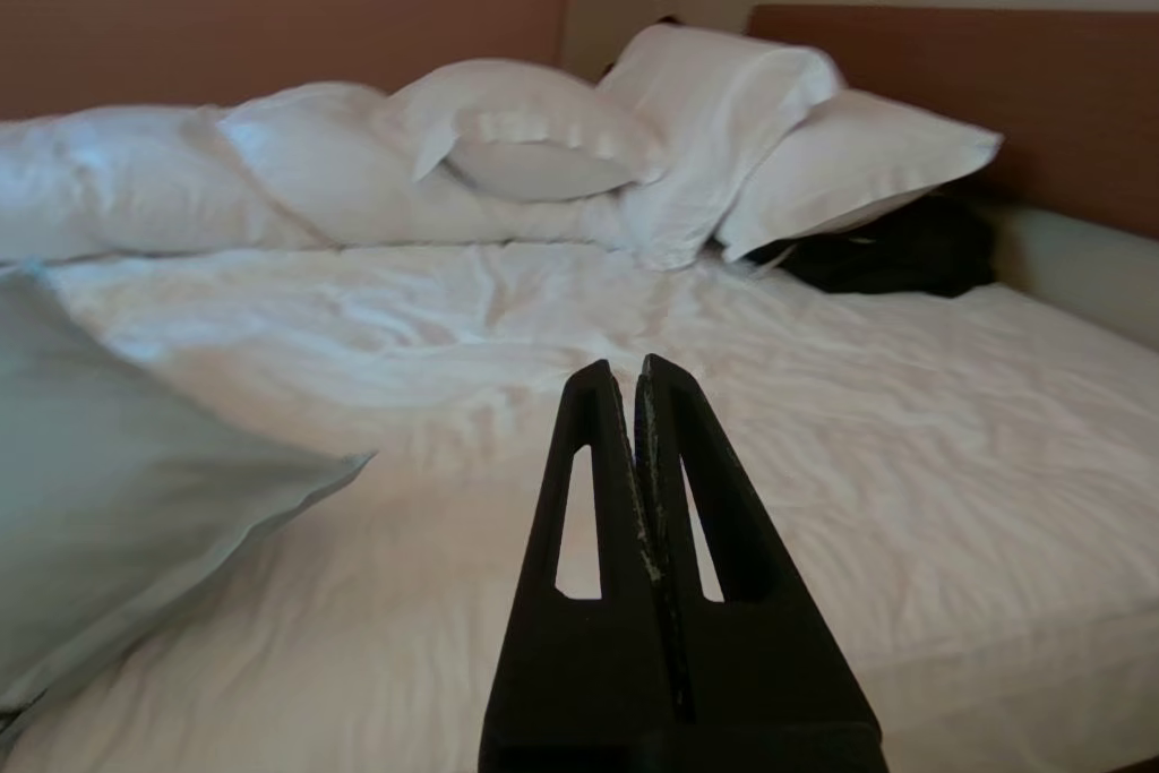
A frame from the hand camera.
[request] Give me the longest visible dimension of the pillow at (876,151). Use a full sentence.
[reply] Measured along its longest side, the pillow at (876,151) is about 0.40 metres.
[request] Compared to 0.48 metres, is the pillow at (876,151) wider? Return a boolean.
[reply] False
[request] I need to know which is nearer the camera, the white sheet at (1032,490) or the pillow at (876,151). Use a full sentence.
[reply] Measured from the camera, the closer of the white sheet at (1032,490) and the pillow at (876,151) is the white sheet.
